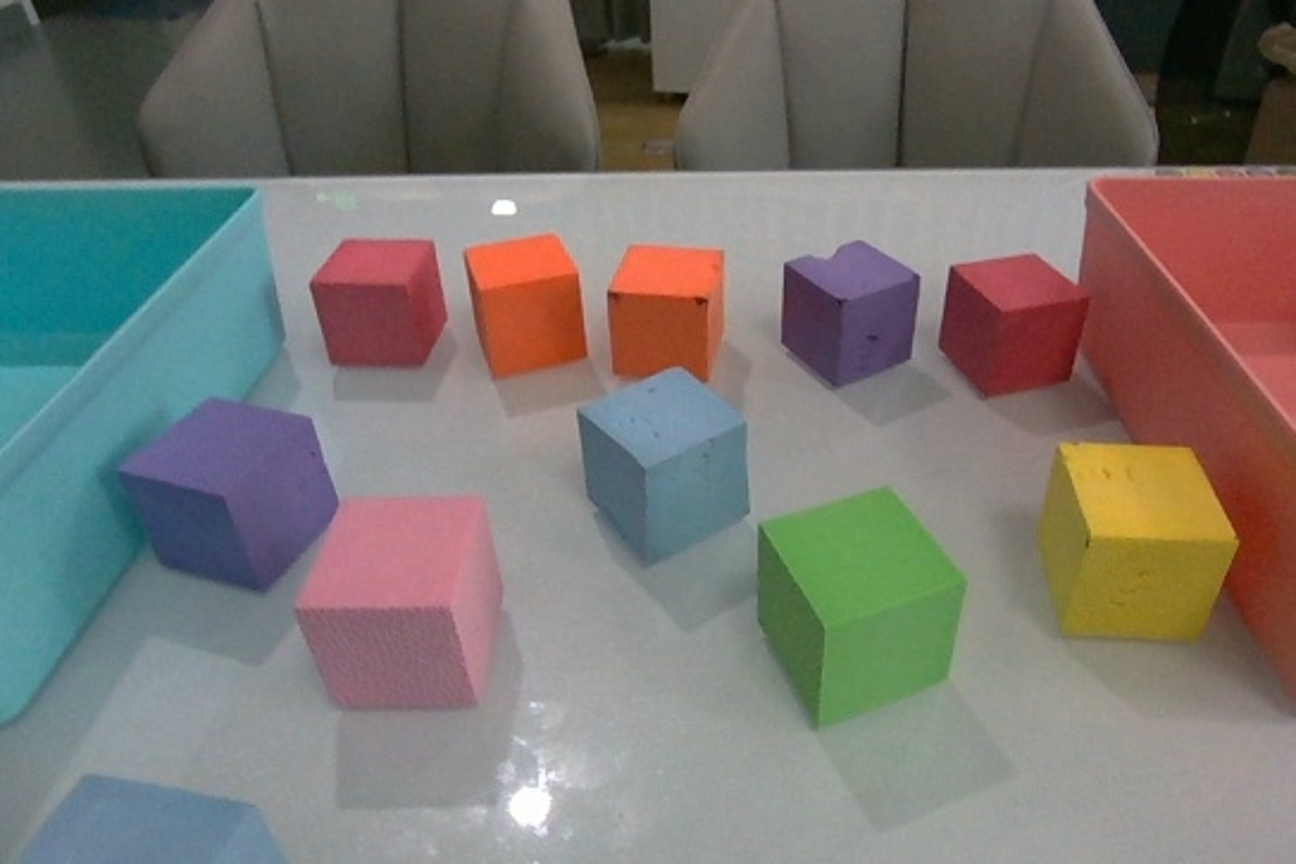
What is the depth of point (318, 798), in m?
0.355
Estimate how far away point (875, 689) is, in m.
0.369
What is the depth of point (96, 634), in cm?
40.9
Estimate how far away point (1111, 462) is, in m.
0.413
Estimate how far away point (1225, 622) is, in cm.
40.2
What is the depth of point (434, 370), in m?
0.585
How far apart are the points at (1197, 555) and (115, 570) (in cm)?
48.1
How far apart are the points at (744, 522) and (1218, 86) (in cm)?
245.5
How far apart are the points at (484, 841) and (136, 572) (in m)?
0.225
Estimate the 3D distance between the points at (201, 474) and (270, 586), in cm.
5.9
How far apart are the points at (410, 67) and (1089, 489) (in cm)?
87.7
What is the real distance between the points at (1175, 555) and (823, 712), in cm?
15.9
